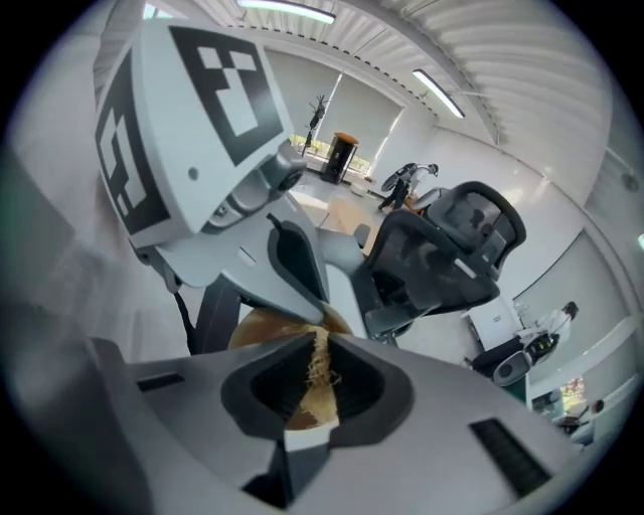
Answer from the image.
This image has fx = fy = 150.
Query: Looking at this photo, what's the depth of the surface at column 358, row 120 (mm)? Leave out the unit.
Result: 2698
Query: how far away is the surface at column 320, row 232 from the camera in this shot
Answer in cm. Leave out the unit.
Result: 59.0
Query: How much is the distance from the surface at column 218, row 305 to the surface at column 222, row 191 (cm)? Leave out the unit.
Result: 31.8
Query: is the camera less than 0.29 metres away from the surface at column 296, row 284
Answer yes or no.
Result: Yes
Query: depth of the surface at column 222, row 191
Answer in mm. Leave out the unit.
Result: 50
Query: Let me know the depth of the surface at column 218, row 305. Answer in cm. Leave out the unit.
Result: 27.6
